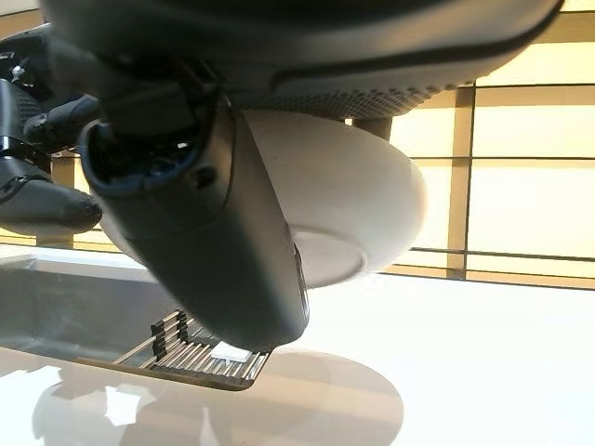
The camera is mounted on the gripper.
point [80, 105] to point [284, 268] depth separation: 2.7 inches.
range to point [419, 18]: 1.8 inches.
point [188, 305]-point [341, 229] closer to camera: Point [188, 305].
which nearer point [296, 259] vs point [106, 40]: Point [106, 40].
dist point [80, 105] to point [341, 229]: 5.6 inches.
